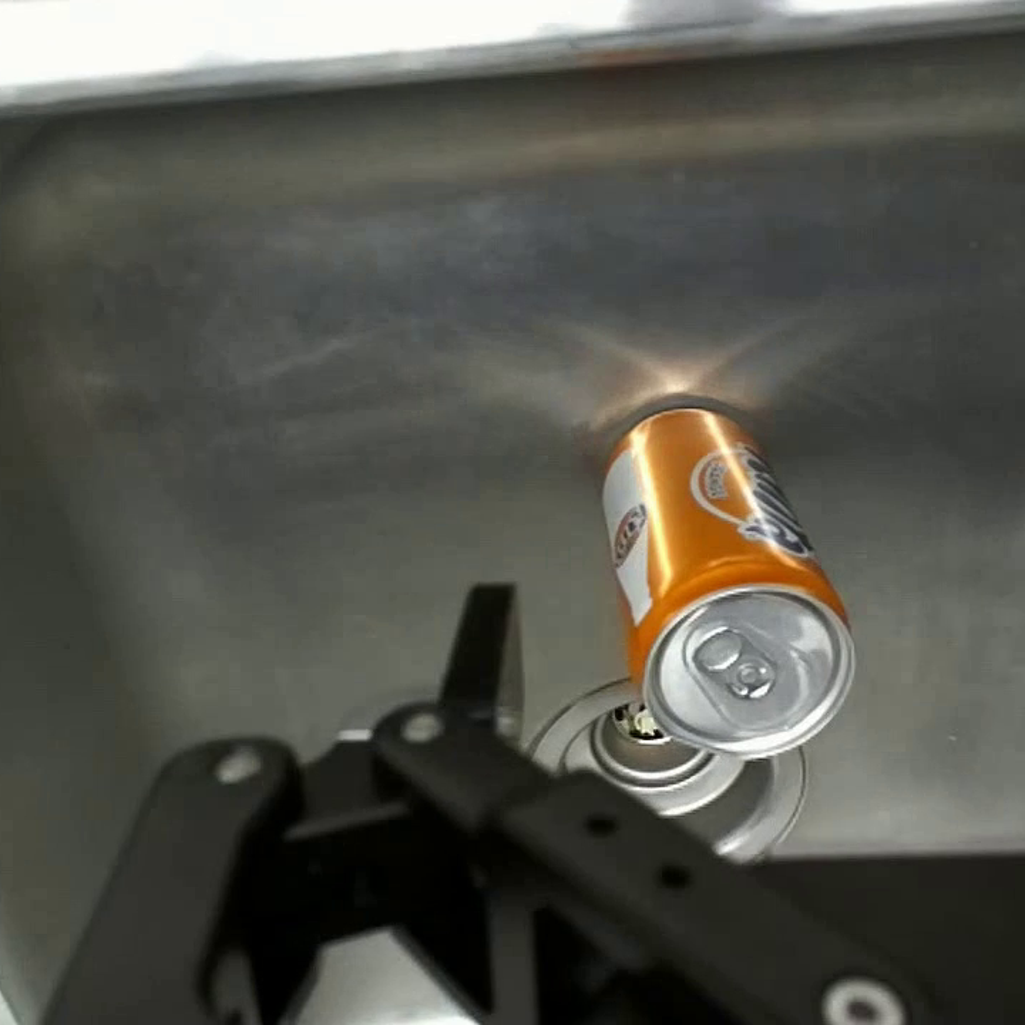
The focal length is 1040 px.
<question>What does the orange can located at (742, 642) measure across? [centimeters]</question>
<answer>5 cm</answer>
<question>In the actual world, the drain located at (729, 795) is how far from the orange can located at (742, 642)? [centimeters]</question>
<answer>20 cm</answer>
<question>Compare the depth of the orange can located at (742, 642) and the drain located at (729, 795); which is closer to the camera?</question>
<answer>The orange can</answer>
